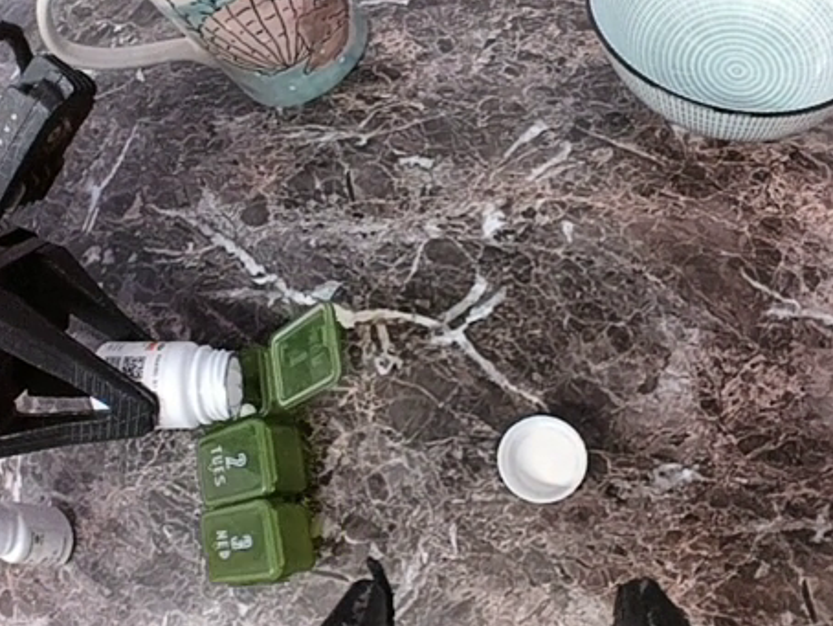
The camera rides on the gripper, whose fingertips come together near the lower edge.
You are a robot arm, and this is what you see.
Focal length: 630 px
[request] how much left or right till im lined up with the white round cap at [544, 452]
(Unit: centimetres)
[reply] Looks like 1.4 cm to the right.
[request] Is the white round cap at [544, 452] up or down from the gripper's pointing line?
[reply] The gripper should go down.
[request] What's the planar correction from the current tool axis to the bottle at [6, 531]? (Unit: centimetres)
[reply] It's 21.8 cm to the left and 9.7 cm down in the gripper's frame.
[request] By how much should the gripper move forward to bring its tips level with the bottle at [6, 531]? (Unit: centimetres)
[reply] Estimated 7.5 cm.
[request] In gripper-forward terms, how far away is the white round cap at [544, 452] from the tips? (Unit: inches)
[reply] Roughly 4.0 in ahead of the tips.
